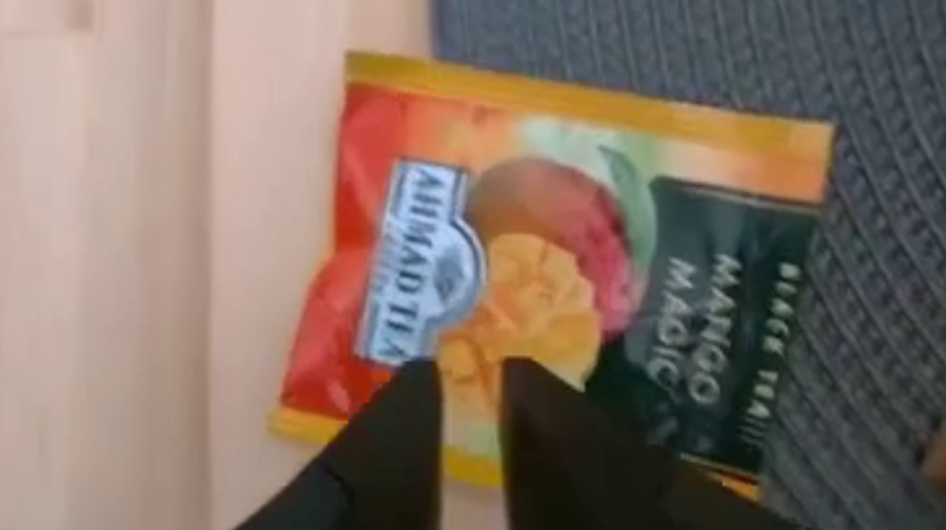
Q1. Where does the orange mango tea sachet seen at [560, 274] sit, left or right, with respect to the gripper? Tell me briefly.
A1. Right!

Q2. What's the approach distance from the fingertips to the orange mango tea sachet seen at [560, 274]? Answer in cm. Round it. Answer in a sentence.
A2. It's 3cm.

